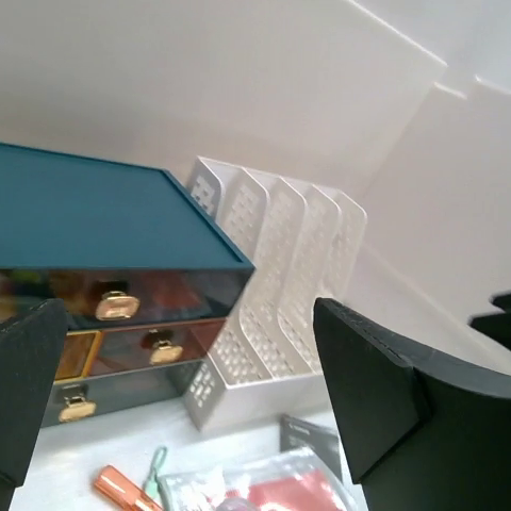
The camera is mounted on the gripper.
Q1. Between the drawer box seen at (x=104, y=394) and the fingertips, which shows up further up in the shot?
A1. the fingertips

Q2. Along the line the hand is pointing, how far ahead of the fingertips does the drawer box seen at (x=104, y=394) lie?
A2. 0.101 m

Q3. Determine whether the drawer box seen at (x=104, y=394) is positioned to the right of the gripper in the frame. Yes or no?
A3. no

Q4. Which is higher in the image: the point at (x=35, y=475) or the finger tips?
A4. the finger tips

